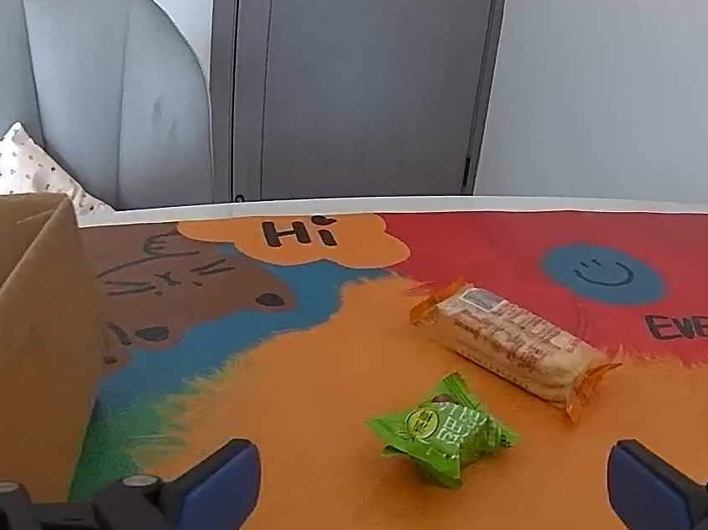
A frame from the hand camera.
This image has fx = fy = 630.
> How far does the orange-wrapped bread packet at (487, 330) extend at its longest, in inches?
4.0 inches
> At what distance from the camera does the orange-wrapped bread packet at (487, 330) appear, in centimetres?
31.6 centimetres
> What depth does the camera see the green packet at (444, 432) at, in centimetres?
24.2 centimetres
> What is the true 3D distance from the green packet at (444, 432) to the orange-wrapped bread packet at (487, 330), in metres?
0.086 metres
